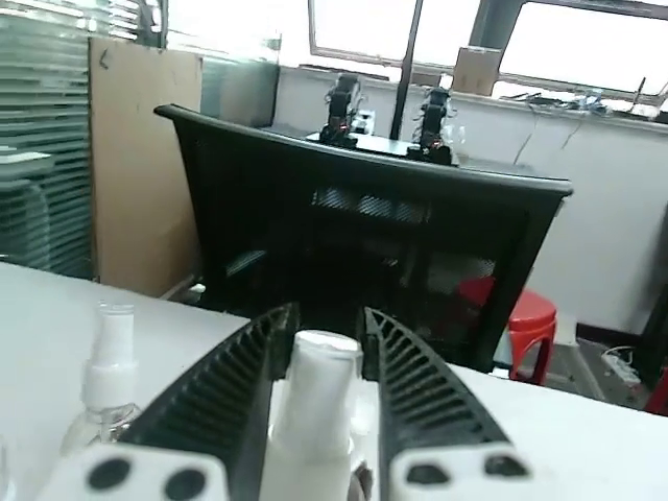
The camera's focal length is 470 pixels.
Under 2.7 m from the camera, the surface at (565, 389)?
yes
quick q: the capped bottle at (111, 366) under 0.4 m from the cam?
yes
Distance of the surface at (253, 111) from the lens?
1.99 m
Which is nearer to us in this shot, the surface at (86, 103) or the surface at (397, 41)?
the surface at (86, 103)
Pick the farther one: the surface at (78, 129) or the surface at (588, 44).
the surface at (588, 44)
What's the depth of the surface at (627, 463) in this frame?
0.38 m
